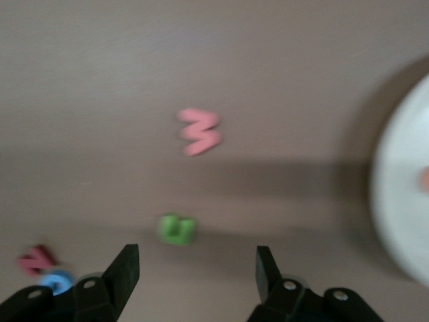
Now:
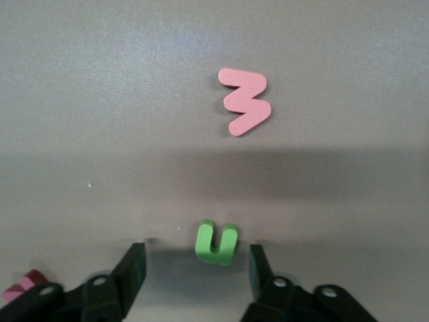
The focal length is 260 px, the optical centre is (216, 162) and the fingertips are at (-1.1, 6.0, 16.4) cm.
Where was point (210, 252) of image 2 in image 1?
[172, 236]
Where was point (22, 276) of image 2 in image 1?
[31, 248]
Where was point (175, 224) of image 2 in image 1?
[147, 214]
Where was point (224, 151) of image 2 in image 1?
[184, 165]
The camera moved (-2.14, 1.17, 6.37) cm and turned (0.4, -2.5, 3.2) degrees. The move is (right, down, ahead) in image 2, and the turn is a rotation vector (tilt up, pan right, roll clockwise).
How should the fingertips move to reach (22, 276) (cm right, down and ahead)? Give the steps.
Match in image 1: (31, 248)
Lens distortion: small
Corrected for the turn = (31, 248) rotated by (-0.4, 2.5, -3.2) degrees = (52, 257)
Disparity in x = 52 - 22 = 30 px
Pixels from centre = 52 - 216 = -164 px
Depth = (focal length * move right - pixels from centre * move ahead) / disparity = (260 * (-2.14) - (-164) * 6.37) / 30 = (-556.4 - (-1044.68)) / 30 = 488.28 / 30 = 16.3 cm
Right of the camera: about -12.3 cm
Down from the camera: about 7.3 cm
From the fingertips = (right, down, depth) - fingertips = (-12.3, 7.3, 16.3) - (-1.1, 6.0, 16.4) = (-11.2, 1.3, -0.1) cm
Between the fingers? no
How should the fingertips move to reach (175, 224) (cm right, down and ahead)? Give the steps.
Match in image 1: (147, 214)
Lens distortion: small
Corrected for the turn = (147, 214) rotated by (-0.4, 2.5, -3.2) degrees = (162, 219)
Disparity in x = 162 - 175 = -13 px
Pixels from centre = 162 - 216 = -54 px
Depth = (focal length * move right - pixels from centre * move ahead) / disparity = (260 * (-2.14) - (-54) * 6.37) / (-13) = (-556.4 - (-343.98)) / (-13) = -212.42 / (-13) = 16.3 cm
Right of the camera = (x - centre x) * depth / focal length = (175 - 216) * 16.3 / 260 = -2.6 cm
Down from the camera = (y - centre y) * depth / focal length = (224 - 162) * 16.3 / 260 = 3.9 cm
From the fingertips = (right, down, depth) - fingertips = (-2.6, 3.9, 16.3) - (-1.1, 6.0, 16.4) = (-1.5, -2.1, -0.1) cm
Between the fingers? no
